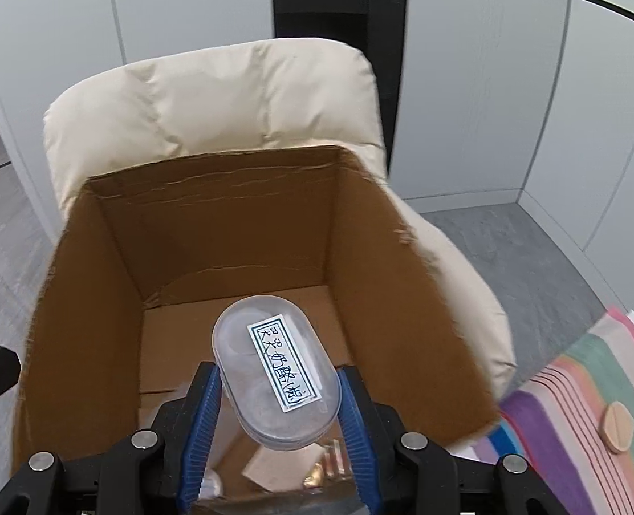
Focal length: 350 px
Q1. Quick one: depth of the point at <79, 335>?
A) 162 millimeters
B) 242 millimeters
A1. B)

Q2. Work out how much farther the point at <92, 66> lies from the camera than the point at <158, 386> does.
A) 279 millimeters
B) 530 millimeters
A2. A)

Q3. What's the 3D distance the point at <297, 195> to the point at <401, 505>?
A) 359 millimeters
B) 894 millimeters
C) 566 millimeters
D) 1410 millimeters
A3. A)

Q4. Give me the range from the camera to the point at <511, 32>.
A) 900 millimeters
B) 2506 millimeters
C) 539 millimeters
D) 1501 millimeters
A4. A)

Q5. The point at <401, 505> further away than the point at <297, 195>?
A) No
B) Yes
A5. A)

